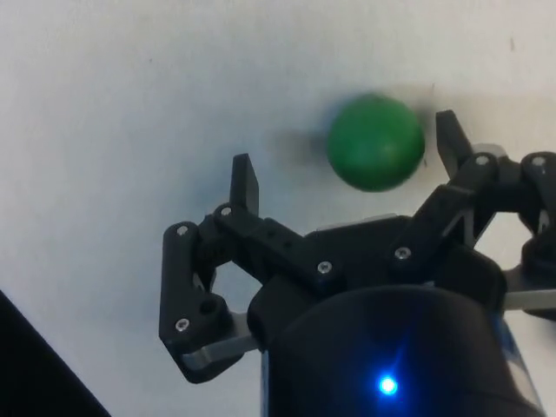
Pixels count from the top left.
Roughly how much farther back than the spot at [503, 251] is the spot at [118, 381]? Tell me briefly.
Something like 13.8 cm.
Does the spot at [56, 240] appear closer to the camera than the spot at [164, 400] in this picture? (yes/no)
yes
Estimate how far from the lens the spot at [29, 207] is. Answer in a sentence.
The spot at [29, 207] sits about 31.2 cm away.
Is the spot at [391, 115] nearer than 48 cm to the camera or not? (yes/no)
yes
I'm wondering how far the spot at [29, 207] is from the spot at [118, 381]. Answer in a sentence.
The distance is about 20.3 cm.
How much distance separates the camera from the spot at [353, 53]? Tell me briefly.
Looks like 23.4 cm.
